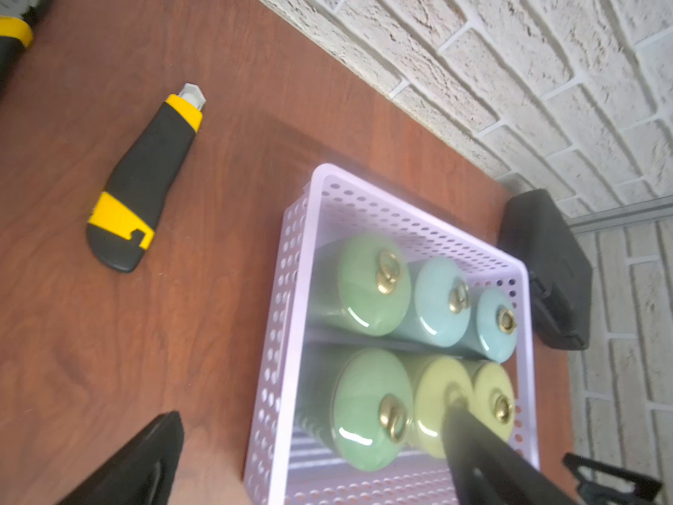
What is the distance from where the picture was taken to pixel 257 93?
0.289 m

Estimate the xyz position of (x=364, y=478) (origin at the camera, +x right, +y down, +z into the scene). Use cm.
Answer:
(2.5, 20.2, 26.9)

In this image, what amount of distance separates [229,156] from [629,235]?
0.845m

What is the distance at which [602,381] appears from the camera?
0.640m

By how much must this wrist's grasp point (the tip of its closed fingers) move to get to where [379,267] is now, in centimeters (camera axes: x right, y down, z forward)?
(3.9, -4.1, 12.6)

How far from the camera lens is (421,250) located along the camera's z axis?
1.217 ft

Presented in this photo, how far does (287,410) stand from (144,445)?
114mm

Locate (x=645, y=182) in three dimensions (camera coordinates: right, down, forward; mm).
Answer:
(587, -125, 590)

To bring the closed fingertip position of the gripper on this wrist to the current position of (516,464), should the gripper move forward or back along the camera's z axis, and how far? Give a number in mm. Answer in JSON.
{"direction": "back", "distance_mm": 23}

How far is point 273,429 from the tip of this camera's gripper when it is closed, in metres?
0.125

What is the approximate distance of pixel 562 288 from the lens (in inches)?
20.24

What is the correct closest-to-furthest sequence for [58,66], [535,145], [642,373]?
[58,66] < [535,145] < [642,373]

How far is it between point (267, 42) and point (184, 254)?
0.780ft

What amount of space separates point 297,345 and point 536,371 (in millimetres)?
560

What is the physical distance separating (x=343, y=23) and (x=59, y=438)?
46.2 centimetres

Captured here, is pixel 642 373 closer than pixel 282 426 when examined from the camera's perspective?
No

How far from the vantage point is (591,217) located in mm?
705

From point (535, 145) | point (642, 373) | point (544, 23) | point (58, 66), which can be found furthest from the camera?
point (642, 373)

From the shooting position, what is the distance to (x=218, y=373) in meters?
0.226

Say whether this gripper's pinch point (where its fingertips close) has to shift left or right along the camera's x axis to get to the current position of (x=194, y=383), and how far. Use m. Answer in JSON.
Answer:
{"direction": "left", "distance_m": 0.106}

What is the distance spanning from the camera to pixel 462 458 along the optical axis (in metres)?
0.087

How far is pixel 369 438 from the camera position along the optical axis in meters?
0.194

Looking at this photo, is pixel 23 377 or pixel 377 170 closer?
pixel 23 377

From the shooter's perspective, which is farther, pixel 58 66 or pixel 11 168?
pixel 58 66

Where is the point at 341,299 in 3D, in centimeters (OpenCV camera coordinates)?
(0.3, 3.3, 21.1)

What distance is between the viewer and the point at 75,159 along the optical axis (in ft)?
0.624

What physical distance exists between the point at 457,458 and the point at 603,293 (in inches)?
31.82
